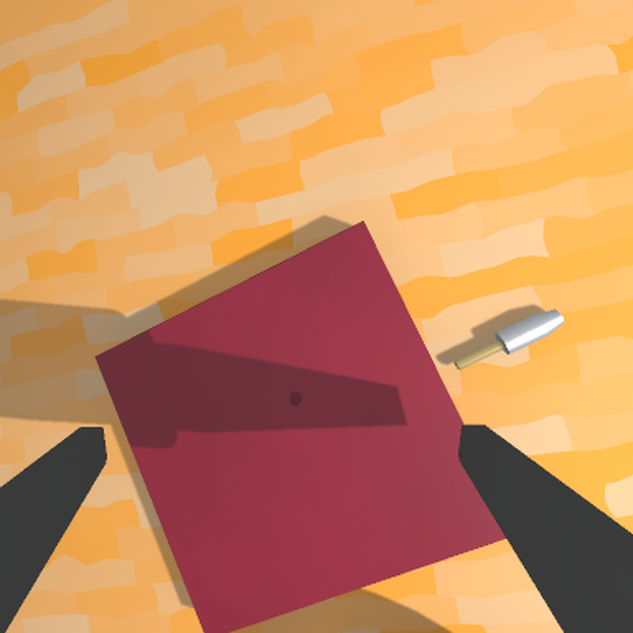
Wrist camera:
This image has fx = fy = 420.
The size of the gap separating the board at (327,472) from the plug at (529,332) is 0.3 inches.
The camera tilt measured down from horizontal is 82°.
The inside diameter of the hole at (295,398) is 0.2 inches.
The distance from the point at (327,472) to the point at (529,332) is 3.5 inches.
